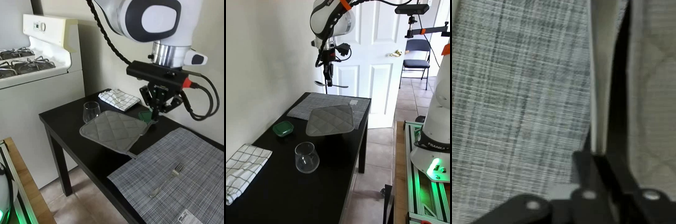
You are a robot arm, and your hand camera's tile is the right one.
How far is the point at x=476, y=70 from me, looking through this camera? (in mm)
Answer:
about 354 millimetres
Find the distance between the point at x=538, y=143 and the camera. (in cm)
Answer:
about 38.1 centimetres
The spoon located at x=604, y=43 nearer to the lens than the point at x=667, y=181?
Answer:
yes
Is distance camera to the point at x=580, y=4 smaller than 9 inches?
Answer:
no
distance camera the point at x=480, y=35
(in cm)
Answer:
about 34.6 centimetres
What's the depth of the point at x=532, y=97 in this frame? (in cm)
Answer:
about 36.8 centimetres
